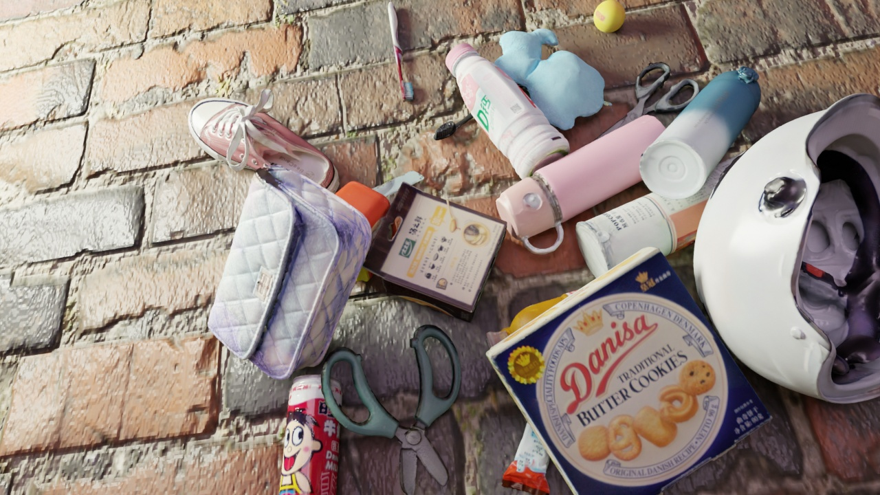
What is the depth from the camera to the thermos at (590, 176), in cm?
70.4
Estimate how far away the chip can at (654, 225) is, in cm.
66.6
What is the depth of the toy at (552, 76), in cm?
78.9
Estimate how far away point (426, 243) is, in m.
0.66
